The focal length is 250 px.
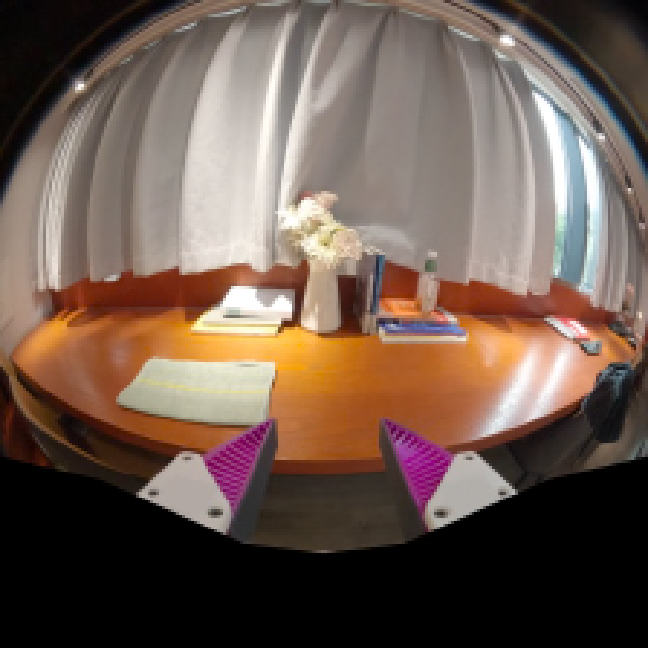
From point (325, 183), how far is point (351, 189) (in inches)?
3.42

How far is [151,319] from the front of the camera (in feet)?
2.547

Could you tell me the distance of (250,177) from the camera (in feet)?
2.293

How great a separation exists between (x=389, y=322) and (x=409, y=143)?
2.063ft

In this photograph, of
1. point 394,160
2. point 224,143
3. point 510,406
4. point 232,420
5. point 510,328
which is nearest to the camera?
point 232,420

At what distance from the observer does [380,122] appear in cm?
61.5

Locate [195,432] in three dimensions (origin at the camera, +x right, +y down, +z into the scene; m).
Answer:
(-0.230, 0.195, 0.378)

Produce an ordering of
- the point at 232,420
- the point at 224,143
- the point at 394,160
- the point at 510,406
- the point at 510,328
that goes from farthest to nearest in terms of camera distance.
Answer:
the point at 510,328
the point at 394,160
the point at 224,143
the point at 510,406
the point at 232,420

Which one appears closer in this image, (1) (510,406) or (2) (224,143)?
(1) (510,406)

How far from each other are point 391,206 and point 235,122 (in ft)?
1.987

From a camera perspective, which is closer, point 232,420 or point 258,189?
point 232,420

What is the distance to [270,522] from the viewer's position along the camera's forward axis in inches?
31.82

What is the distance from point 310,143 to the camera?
55.7 cm

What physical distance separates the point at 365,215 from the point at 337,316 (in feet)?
1.168

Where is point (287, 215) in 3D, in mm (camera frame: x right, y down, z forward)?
(-96, -282, 618)

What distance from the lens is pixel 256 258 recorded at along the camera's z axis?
2.245 feet

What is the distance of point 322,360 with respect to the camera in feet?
2.027

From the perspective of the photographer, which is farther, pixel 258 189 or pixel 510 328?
pixel 510 328

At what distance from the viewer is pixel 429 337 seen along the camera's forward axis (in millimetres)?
707

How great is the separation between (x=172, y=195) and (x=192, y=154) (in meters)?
0.203

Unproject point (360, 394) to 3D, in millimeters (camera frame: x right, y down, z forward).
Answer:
(74, 148, 506)

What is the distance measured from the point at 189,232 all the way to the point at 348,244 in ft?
1.516

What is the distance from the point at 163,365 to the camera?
539 millimetres
